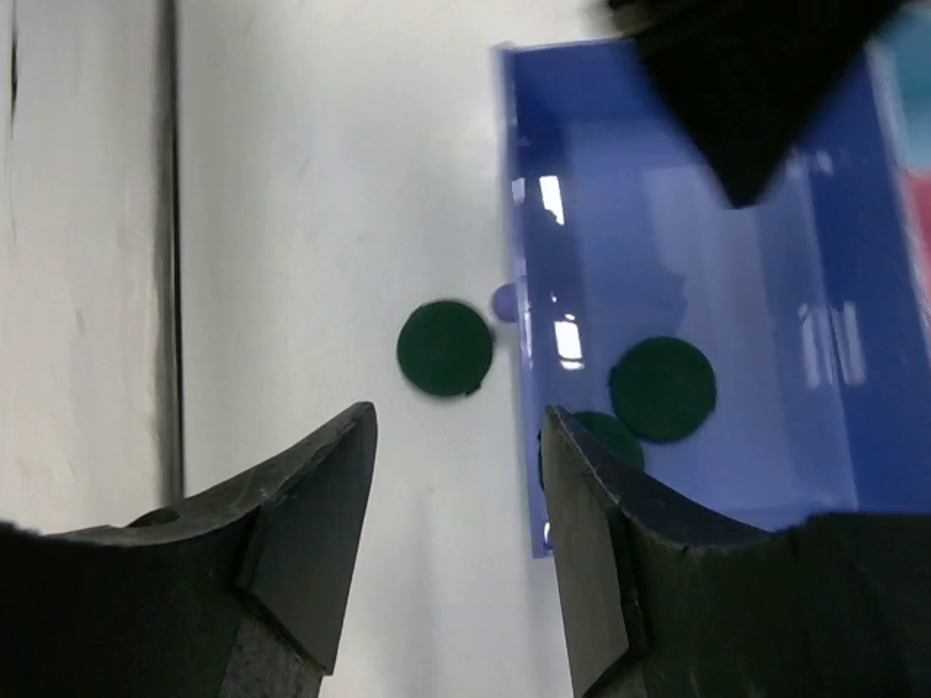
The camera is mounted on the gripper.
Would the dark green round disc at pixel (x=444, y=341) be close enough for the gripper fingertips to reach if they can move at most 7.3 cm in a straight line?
no
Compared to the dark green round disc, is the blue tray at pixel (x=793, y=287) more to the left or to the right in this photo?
right
